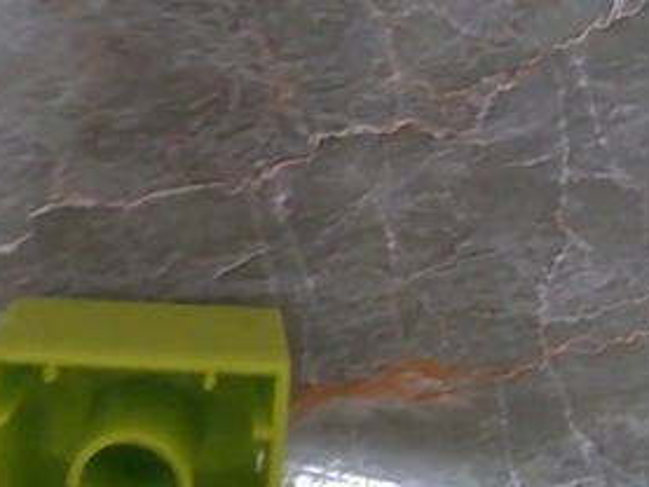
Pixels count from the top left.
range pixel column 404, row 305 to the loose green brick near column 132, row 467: 3.8 centimetres.
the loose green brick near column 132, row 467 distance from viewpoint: 10.1 centimetres.
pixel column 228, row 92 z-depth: 10.7 centimetres.
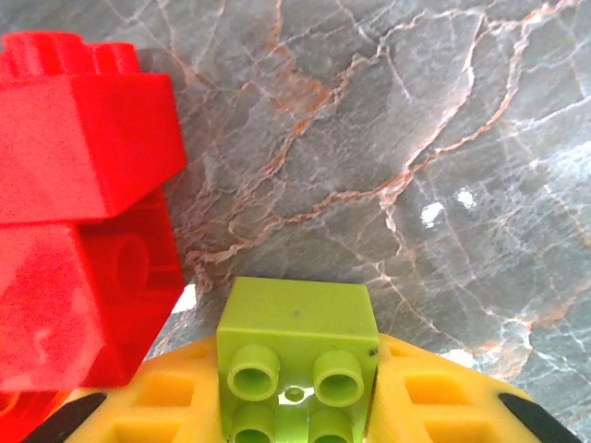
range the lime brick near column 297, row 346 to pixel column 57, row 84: 5.7 centimetres.
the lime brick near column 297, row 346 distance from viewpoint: 7.0 centimetres.
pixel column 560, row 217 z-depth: 8.0 centimetres.
